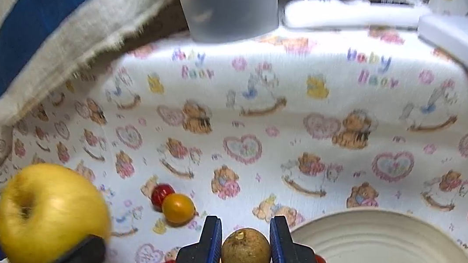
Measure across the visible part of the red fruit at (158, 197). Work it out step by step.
True span ≈ 2.7 cm
Edge pixels: (153, 206), (168, 184)
Apparent span = √((168 - 153)² + (206 - 184)²) = 27 px
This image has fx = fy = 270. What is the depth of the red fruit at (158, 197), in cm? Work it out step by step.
Distance = focal length · true span / apparent span = 270 · 2.7 / 27 = 27.0 cm
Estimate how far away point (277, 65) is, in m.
0.18
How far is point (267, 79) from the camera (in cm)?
18.5
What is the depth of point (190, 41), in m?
0.21
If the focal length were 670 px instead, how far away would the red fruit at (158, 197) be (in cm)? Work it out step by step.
Distance = focal length · true span / apparent span = 670 · 2.7 / 27 = 67.0 cm
